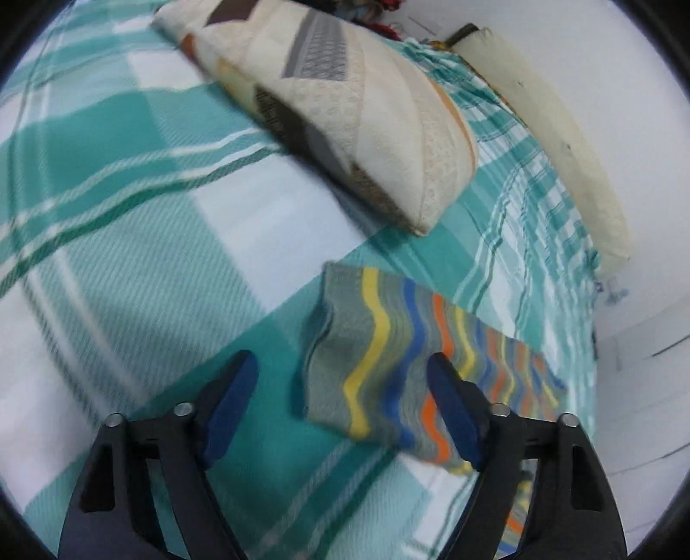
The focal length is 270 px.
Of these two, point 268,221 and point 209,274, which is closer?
point 209,274

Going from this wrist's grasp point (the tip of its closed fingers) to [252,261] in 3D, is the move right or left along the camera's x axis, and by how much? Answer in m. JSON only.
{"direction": "left", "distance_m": 0.039}

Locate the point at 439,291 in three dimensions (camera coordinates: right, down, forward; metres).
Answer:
(0.067, 0.005, 0.173)

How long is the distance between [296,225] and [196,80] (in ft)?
0.483

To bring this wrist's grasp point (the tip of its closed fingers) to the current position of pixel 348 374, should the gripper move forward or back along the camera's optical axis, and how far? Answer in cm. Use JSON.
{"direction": "back", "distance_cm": 2.2}

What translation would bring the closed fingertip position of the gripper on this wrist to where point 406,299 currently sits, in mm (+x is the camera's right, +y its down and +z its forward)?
(34, -27, 6)

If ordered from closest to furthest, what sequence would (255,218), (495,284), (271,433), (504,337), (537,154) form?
(271,433) < (255,218) < (504,337) < (495,284) < (537,154)

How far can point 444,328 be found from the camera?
0.487 feet

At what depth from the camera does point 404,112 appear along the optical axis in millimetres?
142

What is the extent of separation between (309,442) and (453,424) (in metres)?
0.056

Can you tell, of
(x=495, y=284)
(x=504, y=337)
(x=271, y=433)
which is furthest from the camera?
(x=495, y=284)

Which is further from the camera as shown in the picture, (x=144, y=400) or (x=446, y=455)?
(x=446, y=455)

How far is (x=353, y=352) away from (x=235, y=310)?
52mm

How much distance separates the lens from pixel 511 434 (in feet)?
0.179

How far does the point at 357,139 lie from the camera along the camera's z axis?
13.1 centimetres

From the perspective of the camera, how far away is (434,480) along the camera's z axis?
0.114 meters

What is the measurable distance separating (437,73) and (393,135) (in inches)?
50.24

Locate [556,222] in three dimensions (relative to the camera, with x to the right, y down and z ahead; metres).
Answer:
(1.033, -0.298, 0.937)

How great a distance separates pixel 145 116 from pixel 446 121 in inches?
9.34

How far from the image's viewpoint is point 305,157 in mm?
154

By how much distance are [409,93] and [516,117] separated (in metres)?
1.306

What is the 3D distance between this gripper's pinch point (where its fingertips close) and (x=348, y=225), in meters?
0.071

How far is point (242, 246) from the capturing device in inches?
4.42

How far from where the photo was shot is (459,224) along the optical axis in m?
0.240

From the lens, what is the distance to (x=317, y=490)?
0.275 ft

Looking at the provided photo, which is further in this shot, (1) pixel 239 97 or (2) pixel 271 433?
(1) pixel 239 97

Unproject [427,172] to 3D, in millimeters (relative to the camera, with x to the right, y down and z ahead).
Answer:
(53, -69, 147)
